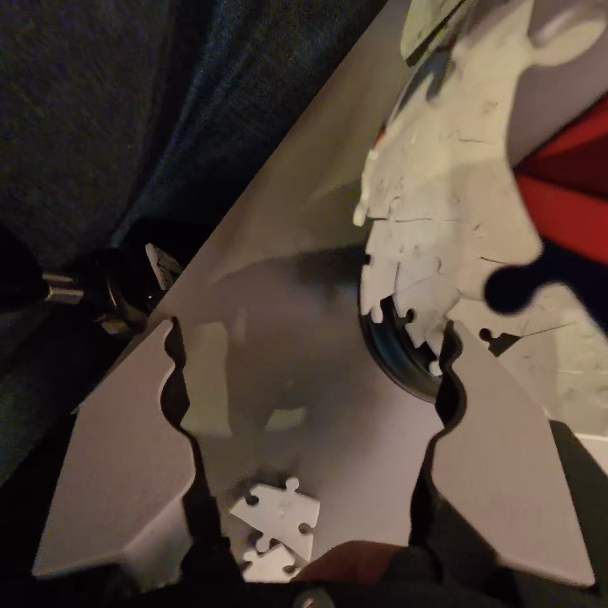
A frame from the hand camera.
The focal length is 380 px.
Looking through the camera, the point at (454, 216) is about three inches away.
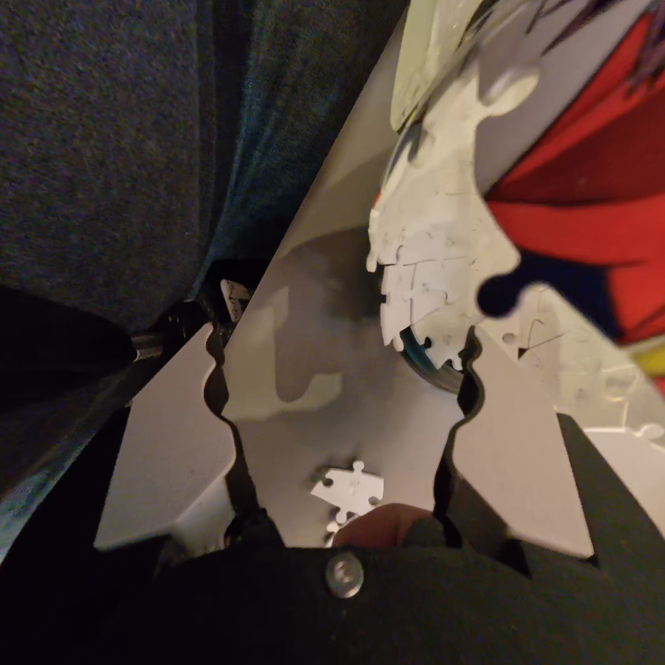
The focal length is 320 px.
Looking through the camera, the point at (99, 151) is about three inches away.
